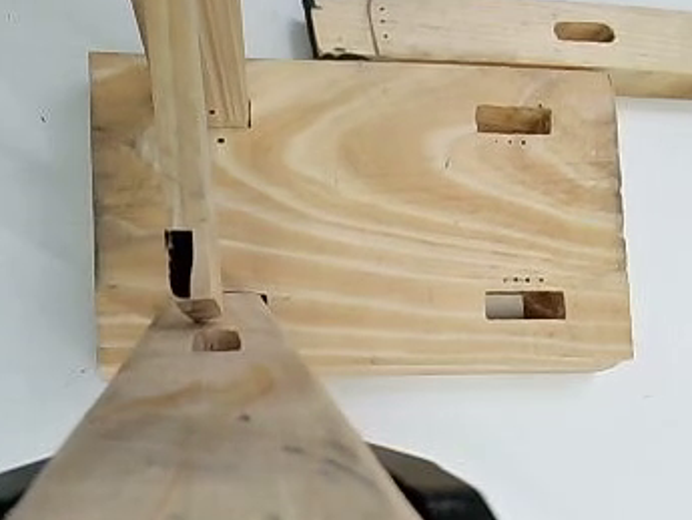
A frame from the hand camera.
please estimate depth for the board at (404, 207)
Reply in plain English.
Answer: About 25 cm from the camera.
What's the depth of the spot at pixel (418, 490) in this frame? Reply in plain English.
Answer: About 7 cm.
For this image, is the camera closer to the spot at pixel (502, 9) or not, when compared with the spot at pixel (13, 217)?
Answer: nope
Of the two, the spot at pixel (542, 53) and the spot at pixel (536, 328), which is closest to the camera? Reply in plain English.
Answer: Should be the spot at pixel (536, 328).
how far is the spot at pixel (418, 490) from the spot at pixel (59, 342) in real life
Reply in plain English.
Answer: My estimate is 21 cm.
